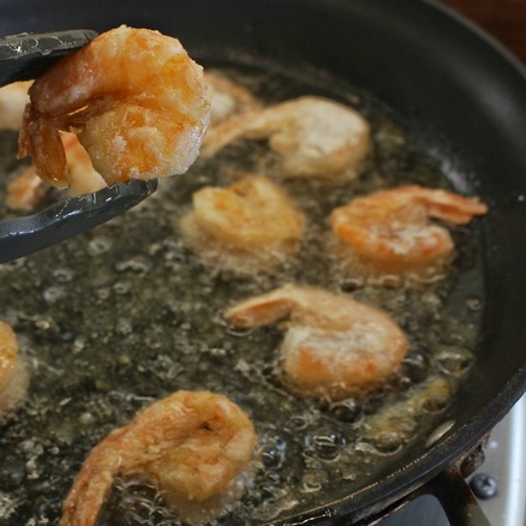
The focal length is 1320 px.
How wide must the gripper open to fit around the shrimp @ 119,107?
roughly 40 mm
